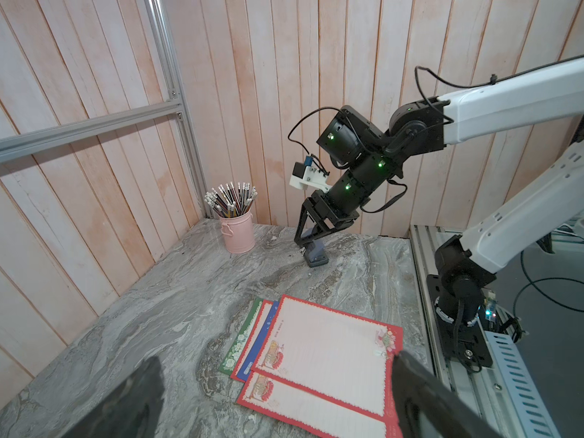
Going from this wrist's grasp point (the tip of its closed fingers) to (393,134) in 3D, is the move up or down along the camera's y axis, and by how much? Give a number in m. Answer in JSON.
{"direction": "up", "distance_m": 0.166}

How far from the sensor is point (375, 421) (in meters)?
0.36

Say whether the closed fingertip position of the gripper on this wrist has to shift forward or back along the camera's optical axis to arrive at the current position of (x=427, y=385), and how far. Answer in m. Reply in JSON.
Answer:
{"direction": "back", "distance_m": 0.019}

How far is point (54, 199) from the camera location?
47.1 centimetres

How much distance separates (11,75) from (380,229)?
2.968ft

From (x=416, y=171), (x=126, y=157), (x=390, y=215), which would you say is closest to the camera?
(x=126, y=157)

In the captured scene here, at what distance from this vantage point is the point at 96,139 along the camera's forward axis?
1.783ft

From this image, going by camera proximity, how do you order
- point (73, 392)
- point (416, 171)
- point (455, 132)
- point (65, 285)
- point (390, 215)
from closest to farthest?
point (455, 132)
point (73, 392)
point (65, 285)
point (416, 171)
point (390, 215)

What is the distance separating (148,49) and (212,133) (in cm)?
25.8

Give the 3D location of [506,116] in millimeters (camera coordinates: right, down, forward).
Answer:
(265, -118, 323)

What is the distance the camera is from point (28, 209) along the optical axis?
43.2 centimetres

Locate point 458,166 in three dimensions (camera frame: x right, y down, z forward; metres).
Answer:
(0.426, -0.125, 0.659)

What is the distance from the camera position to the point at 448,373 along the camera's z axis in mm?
409

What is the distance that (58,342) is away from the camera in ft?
1.58

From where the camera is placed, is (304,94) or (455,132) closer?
(455,132)

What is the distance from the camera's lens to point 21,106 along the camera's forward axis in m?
0.42

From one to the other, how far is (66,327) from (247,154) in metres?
0.61

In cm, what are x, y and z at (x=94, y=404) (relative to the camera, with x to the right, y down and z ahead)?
(-33.6, 29.6, 39.0)

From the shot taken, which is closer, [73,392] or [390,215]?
[73,392]

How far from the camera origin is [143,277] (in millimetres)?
645

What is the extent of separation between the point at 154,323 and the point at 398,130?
1.921 ft

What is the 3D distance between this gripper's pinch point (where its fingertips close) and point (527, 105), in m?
0.40

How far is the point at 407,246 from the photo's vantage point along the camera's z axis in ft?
2.22

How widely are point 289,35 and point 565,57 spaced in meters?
0.56

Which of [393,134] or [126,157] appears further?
[126,157]

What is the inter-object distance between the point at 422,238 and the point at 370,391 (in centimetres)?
43.9

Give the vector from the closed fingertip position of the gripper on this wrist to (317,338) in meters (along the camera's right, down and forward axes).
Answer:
(0.052, 0.163, 0.377)
